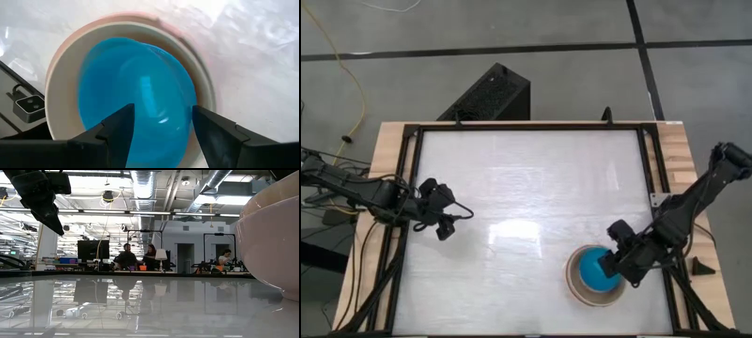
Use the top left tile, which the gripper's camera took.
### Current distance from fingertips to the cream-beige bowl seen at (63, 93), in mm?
124

